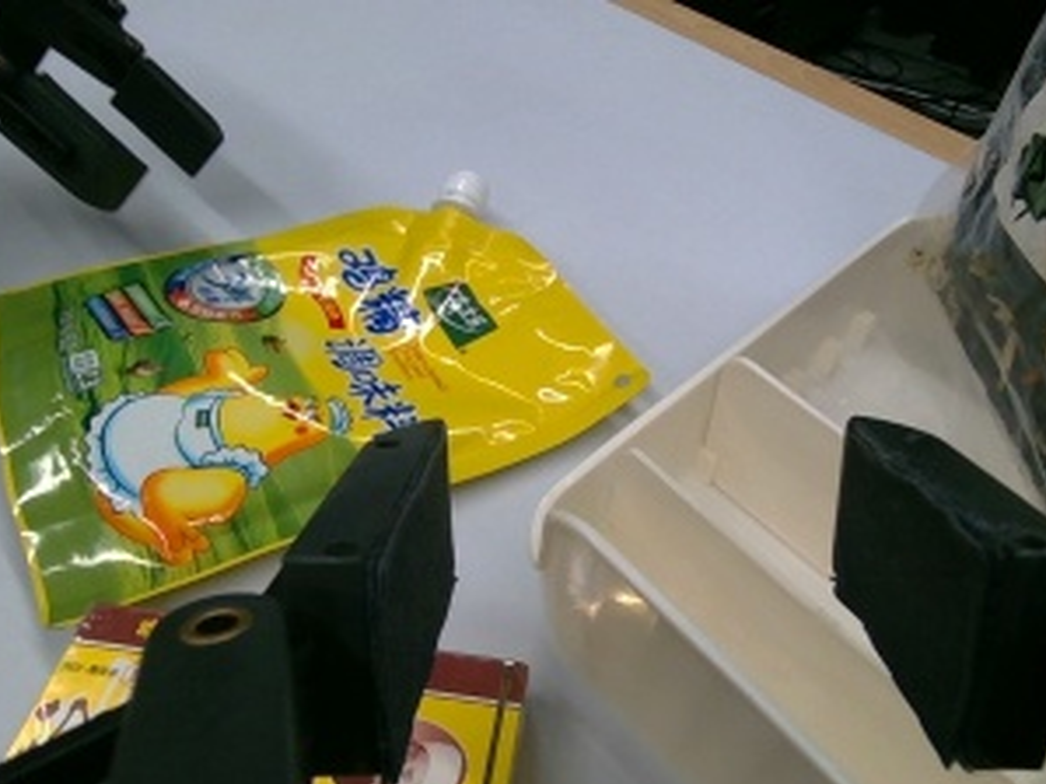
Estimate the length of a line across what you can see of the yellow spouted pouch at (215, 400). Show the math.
Real size: about 20.0 cm
Edges: (6, 467), (569, 289)
Apparent size = sqrt((569 - 6)^2 + (467 - 289)^2) = 590 px
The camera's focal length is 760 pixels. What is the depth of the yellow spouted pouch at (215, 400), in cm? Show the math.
Distance from the camera = focal length * real size / apparent size = 760 * 20.0 / 590 = 25.8 cm
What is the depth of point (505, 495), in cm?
26.1
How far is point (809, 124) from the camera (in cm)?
42.6
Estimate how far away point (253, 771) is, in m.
0.050
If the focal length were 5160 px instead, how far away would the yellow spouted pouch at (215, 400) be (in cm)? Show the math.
Distance from the camera = focal length * real size / apparent size = 5160 * 20.0 / 590 = 174.9 cm
